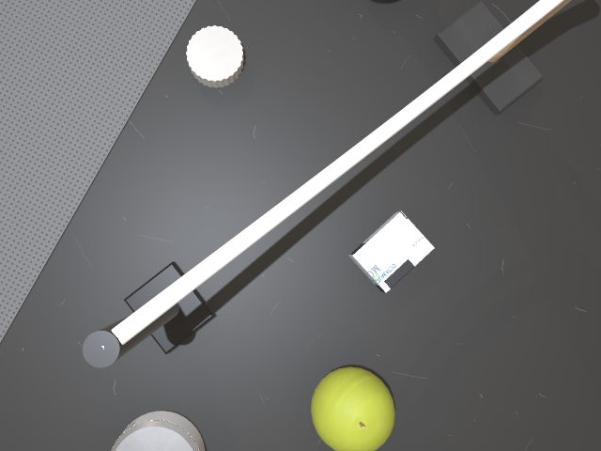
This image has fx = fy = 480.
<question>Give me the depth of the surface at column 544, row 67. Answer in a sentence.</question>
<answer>In camera coordinates, the surface at column 544, row 67 has a depth of 51.3 cm.</answer>
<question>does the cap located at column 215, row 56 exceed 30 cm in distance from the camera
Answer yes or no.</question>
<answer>yes</answer>
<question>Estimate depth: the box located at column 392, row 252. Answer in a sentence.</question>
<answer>The photo places the box located at column 392, row 252 at a depth of 46.6 cm.</answer>
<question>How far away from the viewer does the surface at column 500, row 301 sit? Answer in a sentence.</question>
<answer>Measured from the camera, the surface at column 500, row 301 is 49.3 cm away.</answer>
